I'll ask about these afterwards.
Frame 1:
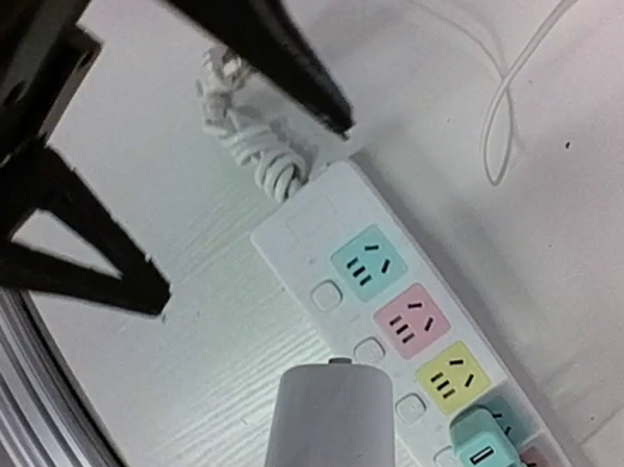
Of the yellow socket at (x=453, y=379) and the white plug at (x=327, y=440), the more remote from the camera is the yellow socket.
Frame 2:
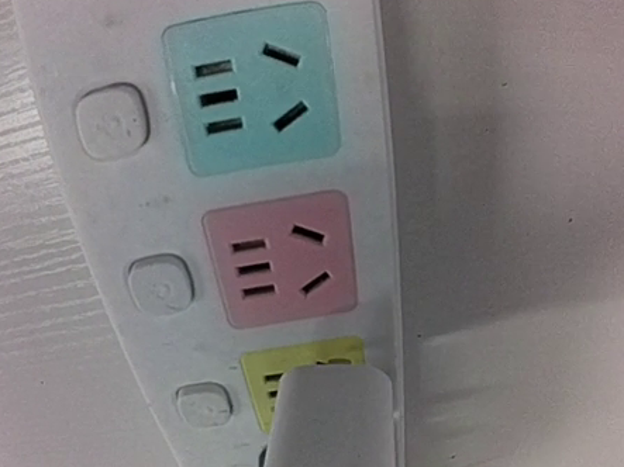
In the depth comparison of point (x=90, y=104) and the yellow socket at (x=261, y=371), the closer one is point (x=90, y=104).
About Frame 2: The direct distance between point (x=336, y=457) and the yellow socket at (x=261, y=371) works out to 1.9 inches.
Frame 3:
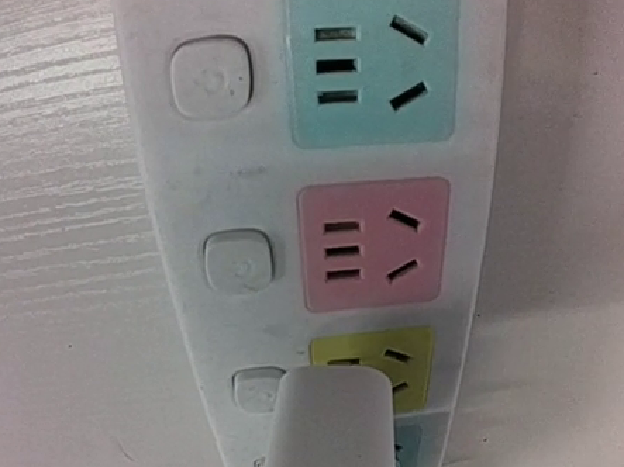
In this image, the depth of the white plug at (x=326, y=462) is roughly 3.3 inches.
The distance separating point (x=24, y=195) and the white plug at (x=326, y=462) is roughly 4.4 inches.
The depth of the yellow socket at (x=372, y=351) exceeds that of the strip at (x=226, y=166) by 1.1 inches.
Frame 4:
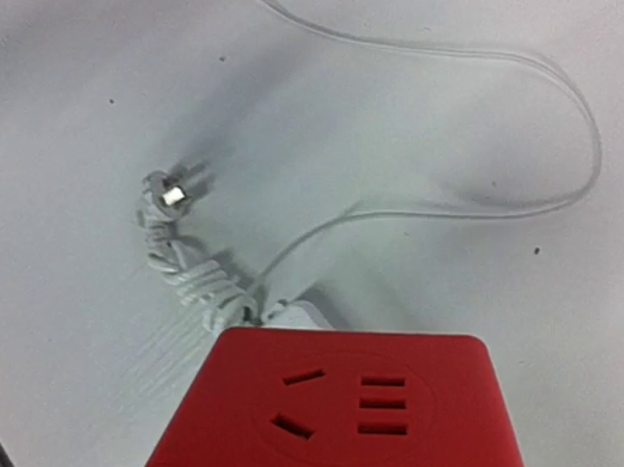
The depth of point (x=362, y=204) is 11.6 inches.
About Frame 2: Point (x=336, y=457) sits 3.3 inches from the camera.
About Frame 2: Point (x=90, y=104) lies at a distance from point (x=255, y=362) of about 3.1 inches.
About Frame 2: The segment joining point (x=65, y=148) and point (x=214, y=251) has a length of 1.7 inches.
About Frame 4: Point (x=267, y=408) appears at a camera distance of 2.9 inches.
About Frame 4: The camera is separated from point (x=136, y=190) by 12.6 inches.
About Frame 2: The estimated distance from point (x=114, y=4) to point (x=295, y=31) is 1.5 inches.
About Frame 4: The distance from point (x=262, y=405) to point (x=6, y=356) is 13.6 inches.
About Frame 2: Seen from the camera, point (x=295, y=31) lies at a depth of 3.7 inches.
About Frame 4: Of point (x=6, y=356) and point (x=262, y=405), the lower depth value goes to point (x=262, y=405).
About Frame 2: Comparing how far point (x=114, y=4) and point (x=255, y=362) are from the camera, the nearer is point (x=114, y=4).
